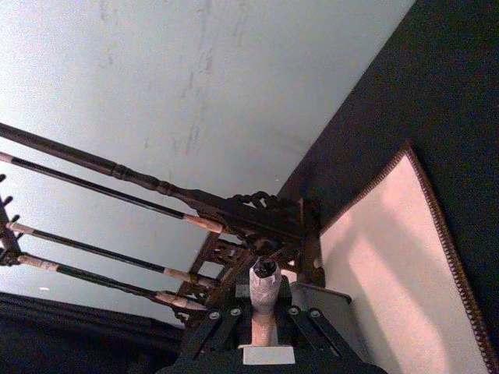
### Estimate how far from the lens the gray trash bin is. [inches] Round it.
9

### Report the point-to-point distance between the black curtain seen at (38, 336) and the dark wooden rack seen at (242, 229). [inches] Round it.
40

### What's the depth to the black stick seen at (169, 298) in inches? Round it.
17

